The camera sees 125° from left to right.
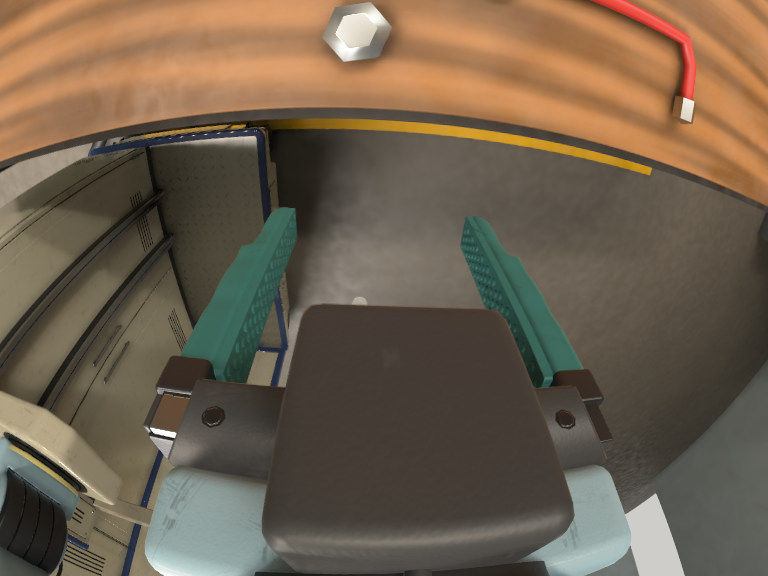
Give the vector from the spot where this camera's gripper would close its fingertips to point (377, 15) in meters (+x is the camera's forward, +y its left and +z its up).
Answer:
(-0.006, 0.002, 0.127)

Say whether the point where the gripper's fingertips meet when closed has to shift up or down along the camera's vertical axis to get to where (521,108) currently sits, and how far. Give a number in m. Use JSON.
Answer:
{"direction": "up", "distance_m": 0.093}

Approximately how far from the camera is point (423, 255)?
3.874ft

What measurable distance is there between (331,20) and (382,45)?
34mm

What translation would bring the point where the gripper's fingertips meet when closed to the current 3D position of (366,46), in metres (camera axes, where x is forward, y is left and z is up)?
(0.002, 0.008, 0.109)

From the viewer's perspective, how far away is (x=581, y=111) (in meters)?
0.20

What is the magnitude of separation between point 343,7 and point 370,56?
3.5cm

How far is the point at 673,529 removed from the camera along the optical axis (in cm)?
254.4

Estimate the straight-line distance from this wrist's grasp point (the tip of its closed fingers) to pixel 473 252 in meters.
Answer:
0.05

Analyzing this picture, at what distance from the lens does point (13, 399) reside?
25.4 cm

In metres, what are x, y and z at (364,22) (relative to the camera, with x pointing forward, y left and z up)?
(0.159, 0.011, 0.150)

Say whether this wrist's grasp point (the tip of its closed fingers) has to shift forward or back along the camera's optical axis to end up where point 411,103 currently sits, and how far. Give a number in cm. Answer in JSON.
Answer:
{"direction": "forward", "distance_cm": 3.9}

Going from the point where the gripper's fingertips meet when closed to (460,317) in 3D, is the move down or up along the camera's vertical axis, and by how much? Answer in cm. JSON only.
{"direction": "down", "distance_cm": 3.4}

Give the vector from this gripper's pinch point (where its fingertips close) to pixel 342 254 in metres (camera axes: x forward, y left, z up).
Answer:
(1.004, 0.138, 0.083)

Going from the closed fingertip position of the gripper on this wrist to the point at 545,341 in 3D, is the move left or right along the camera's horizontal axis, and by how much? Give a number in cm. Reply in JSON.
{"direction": "right", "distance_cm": 4.8}

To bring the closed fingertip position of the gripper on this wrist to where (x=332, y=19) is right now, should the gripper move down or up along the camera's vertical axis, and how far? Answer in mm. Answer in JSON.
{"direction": "up", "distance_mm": 126}

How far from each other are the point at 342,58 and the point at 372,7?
37 mm

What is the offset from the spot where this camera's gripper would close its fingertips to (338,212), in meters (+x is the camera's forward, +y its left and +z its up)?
(0.914, 0.141, 0.207)

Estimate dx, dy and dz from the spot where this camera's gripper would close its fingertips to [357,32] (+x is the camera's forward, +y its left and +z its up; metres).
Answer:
(-0.003, 0.013, 0.116)

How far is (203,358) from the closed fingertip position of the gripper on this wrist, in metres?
0.11
